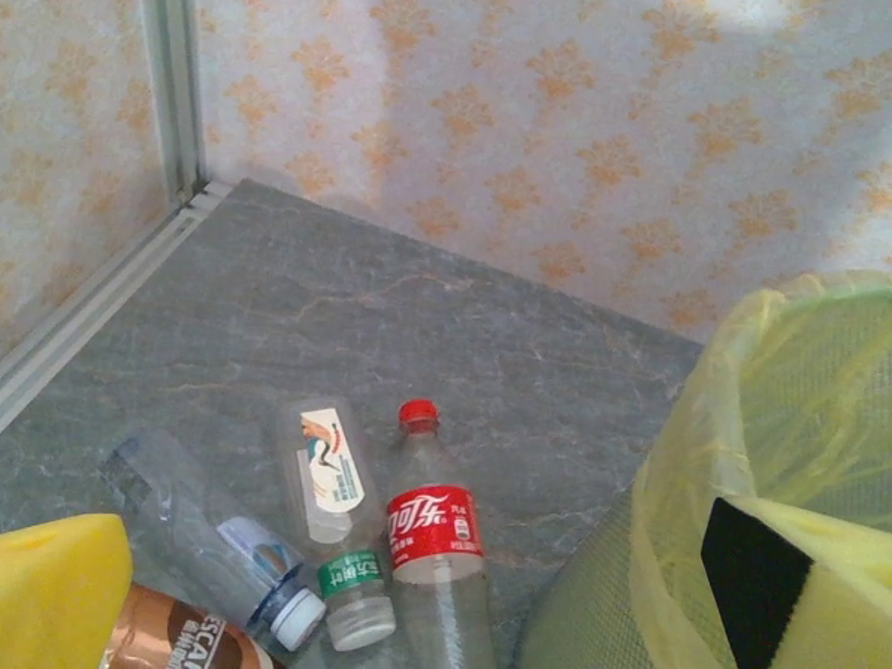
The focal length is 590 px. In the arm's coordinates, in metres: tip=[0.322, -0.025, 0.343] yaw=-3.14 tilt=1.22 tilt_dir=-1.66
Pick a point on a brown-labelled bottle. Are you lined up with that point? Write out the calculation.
Brown-labelled bottle: at (175, 642)
Where the gripper would land if lowered straight down: below the picture
Gap right in the picture ≈ -0.068 m
Gap up in the picture ≈ 0.045 m
Picture right, in the arm's axes = (cos(yaw), sin(yaw)) = (cos(-3.14), sin(-3.14)) = (-1.000, -0.002)
Picture up, in the arm's axes = (-sin(yaw), cos(yaw)) = (0.002, -1.000)
Move = gap right × picture right + gap up × picture up = -0.068 × (-1.000, -0.002) + 0.045 × (0.002, -1.000) = (0.068, -0.045) m
Goal = tip + move = (0.322, -0.025) + (0.068, -0.045) = (0.390, -0.070) m
Distance to move = √(0.068² + (-0.045)²) = 0.082 m
Lined up (within 0.02 m)? 0.082 ≥ 0.02, so no
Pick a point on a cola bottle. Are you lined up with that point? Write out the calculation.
Cola bottle: at (434, 527)
Where the gripper would land if lowered straight down: below the picture
Gap right in the picture ≈ 0.074 m
Gap up in the picture ≈ 0.120 m
Picture right, in the arm's axes = (cos(yaw), sin(yaw)) = (cos(-3.14), sin(-3.14)) = (-1.000, -0.002)
Picture up, in the arm's axes = (-sin(yaw), cos(yaw)) = (0.002, -1.000)
Move = gap right × picture right + gap up × picture up = 0.074 × (-1.000, -0.002) + 0.120 × (0.002, -1.000) = (-0.074, -0.120) m
Goal = tip + move = (0.322, -0.025) + (-0.074, -0.120) = (0.248, -0.145) m
Distance to move = √((-0.074)² + (-0.120)²) = 0.141 m
Lined up (within 0.02 m)? 0.141 ≥ 0.02, so no
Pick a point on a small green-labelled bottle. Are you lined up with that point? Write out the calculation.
Small green-labelled bottle: at (351, 580)
Where the gripper would land if lowered straight down: below the picture
Gap right in the picture ≈ 0.025 m
Gap up in the picture ≈ 0.088 m
Picture right, in the arm's axes = (cos(yaw), sin(yaw)) = (cos(-3.14), sin(-3.14)) = (-1.000, -0.002)
Picture up, in the arm's axes = (-sin(yaw), cos(yaw)) = (0.002, -1.000)
Move = gap right × picture right + gap up × picture up = 0.025 × (-1.000, -0.002) + 0.088 × (0.002, -1.000) = (-0.025, -0.088) m
Goal = tip + move = (0.322, -0.025) + (-0.025, -0.088) = (0.297, -0.113) m
Distance to move = √((-0.025)² + (-0.088)²) = 0.091 m
Lined up (within 0.02 m)? 0.091 ≥ 0.02, so no
